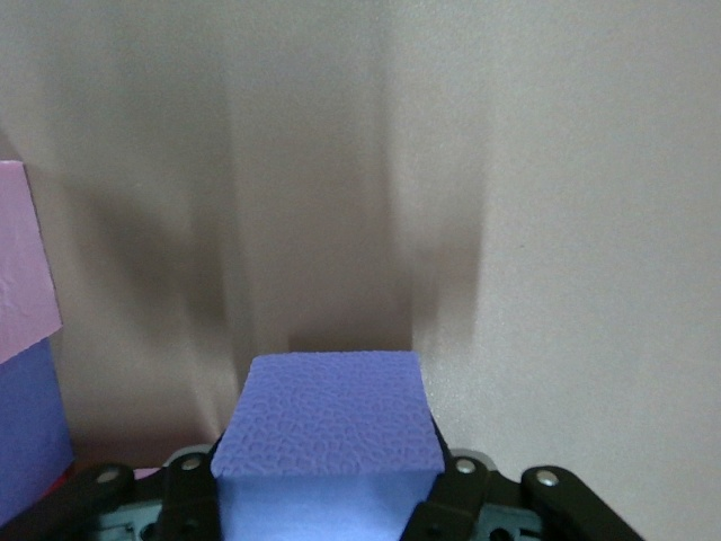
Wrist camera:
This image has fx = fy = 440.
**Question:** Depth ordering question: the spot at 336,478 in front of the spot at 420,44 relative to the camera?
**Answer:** yes

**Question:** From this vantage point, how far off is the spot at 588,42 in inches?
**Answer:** about 5.2 inches

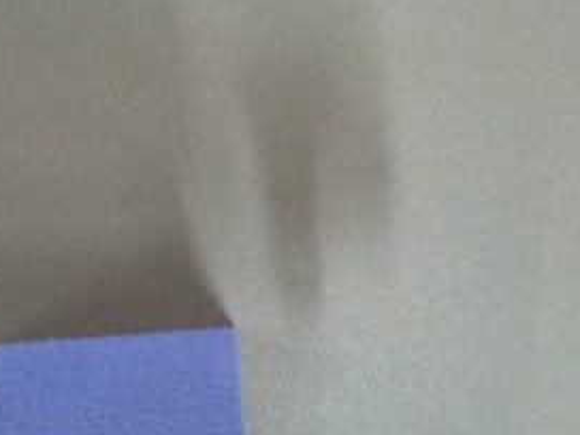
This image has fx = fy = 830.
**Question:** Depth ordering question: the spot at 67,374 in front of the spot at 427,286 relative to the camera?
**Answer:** yes

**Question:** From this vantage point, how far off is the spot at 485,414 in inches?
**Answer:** about 8.3 inches

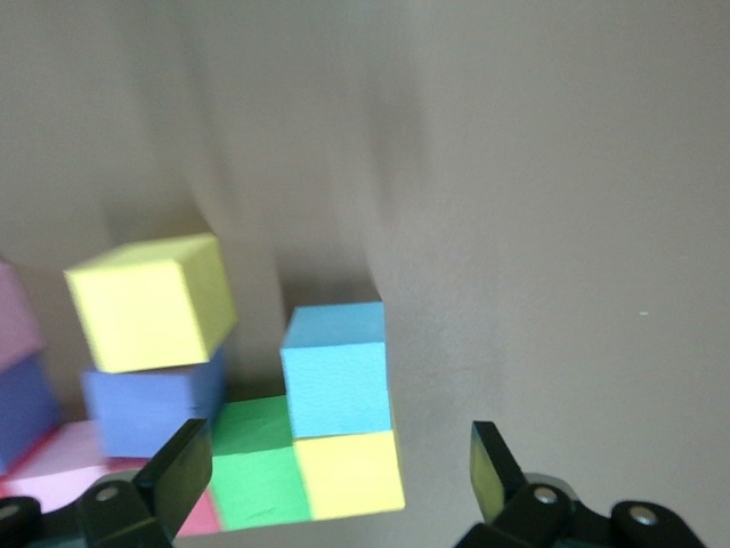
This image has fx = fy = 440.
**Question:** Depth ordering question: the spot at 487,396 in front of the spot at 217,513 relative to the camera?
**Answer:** no

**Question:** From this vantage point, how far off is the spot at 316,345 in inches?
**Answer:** about 9.1 inches

